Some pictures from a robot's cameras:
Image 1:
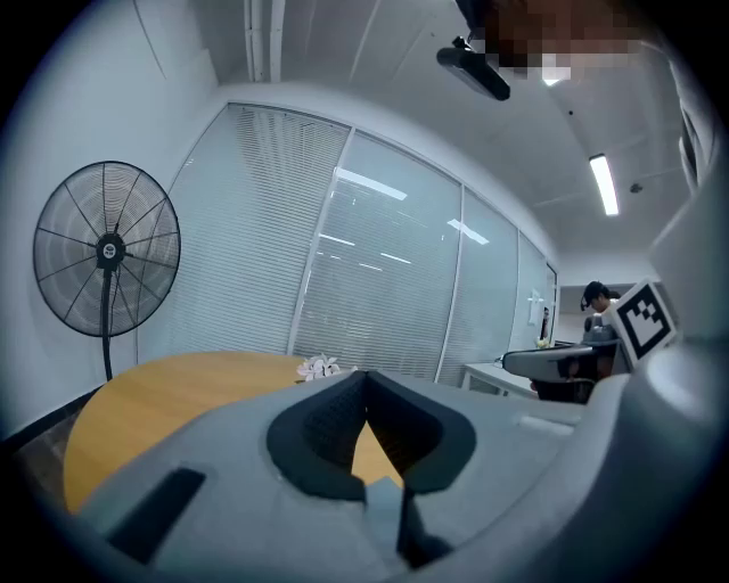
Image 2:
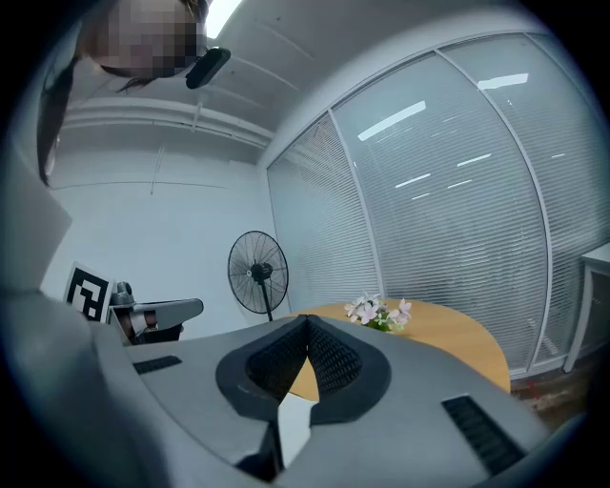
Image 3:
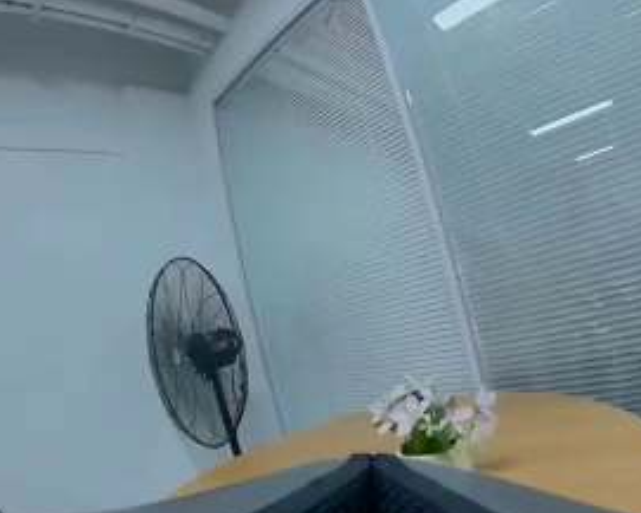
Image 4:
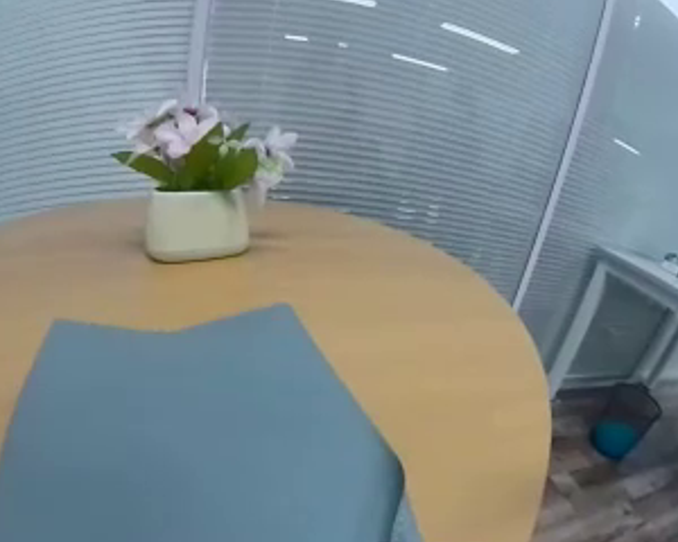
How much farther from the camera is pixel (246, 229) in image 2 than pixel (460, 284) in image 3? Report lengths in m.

0.63 meters

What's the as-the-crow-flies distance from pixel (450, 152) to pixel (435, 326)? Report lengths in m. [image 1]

about 1.70 meters

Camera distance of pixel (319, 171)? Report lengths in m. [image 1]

about 0.97 meters

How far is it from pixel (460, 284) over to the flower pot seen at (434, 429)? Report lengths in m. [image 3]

about 0.64 meters

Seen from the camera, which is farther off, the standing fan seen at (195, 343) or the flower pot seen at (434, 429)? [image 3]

the standing fan

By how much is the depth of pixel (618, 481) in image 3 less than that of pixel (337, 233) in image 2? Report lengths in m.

0.78 meters

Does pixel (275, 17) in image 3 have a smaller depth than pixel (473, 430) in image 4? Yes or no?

no

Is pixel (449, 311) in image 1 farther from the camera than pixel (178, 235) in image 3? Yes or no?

no

